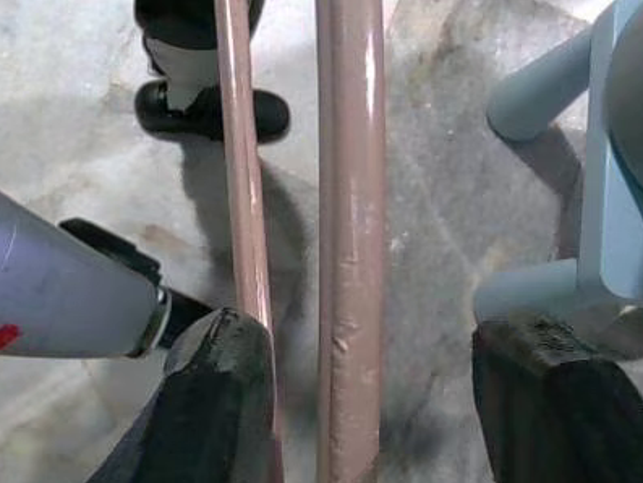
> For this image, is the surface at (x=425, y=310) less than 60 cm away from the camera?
Nope
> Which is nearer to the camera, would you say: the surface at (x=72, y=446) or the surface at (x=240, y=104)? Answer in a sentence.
Out of the surface at (x=72, y=446) and the surface at (x=240, y=104), closest to the camera is the surface at (x=240, y=104).
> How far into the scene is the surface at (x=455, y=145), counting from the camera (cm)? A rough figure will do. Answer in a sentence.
The z-distance from the camera to the surface at (x=455, y=145) is 87 cm.
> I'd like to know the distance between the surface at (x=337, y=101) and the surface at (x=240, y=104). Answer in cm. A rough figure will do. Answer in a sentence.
From the surface at (x=337, y=101) to the surface at (x=240, y=104) it is 12 cm.
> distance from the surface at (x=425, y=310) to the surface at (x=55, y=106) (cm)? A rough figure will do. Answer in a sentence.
In the real scene, the surface at (x=425, y=310) and the surface at (x=55, y=106) are separated by 53 cm, point to point.
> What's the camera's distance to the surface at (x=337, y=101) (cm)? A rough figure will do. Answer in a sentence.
The z-distance from the camera to the surface at (x=337, y=101) is 10 cm.
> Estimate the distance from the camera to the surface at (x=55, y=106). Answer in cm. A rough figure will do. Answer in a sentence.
The camera sees the surface at (x=55, y=106) at a depth of 83 cm.
